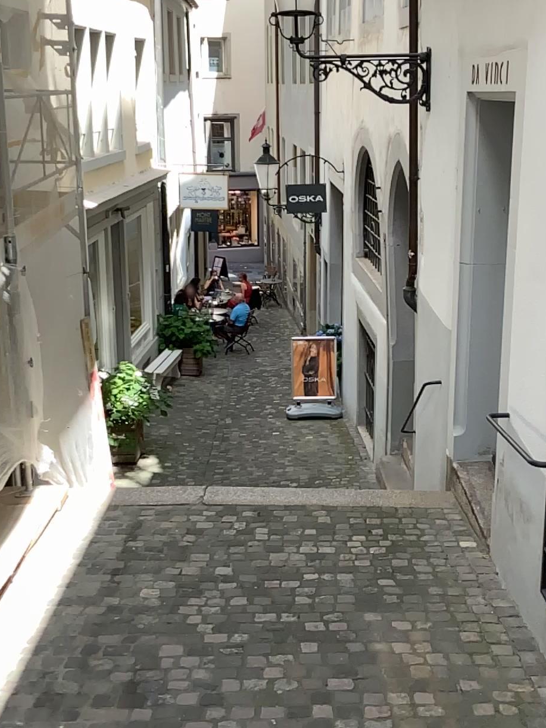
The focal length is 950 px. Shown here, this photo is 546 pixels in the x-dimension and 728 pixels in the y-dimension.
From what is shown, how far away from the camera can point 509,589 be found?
414cm

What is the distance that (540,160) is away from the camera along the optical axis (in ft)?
12.5

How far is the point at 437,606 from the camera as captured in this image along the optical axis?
173 inches

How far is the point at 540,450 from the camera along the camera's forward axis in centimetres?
388

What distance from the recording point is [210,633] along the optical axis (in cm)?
418

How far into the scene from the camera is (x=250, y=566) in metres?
4.97

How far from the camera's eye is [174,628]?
13.9 ft

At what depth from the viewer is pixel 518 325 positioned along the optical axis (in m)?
4.03

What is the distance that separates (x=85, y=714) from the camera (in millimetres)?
3516
